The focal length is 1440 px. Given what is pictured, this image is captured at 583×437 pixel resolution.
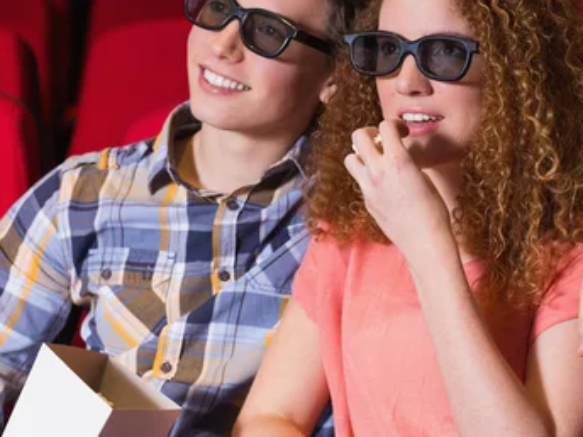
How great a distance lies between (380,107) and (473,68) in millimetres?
196

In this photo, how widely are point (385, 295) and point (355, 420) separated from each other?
144mm

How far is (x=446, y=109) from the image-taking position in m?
1.50

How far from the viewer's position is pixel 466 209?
59.3 inches

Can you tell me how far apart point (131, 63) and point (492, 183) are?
1.27 metres

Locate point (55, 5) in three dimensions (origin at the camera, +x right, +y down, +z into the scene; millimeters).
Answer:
(-785, -706, 4773)

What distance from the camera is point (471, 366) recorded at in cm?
134

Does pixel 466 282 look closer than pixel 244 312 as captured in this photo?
Yes

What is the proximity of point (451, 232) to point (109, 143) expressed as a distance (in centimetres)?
123

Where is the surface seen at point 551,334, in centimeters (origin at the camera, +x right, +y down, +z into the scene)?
(26, 11, 142)

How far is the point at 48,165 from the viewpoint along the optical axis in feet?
6.97

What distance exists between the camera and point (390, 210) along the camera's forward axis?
55.2 inches

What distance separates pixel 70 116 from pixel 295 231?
71.2 inches

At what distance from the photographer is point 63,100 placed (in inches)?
172

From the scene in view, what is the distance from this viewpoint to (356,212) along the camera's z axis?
161cm

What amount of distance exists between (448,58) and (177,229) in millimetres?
508

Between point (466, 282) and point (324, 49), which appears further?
point (324, 49)

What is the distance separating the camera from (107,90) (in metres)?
2.60

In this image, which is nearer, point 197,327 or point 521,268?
point 521,268

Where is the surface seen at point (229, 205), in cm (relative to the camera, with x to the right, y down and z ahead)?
(-8, -2, 182)

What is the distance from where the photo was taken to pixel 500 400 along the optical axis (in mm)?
1333
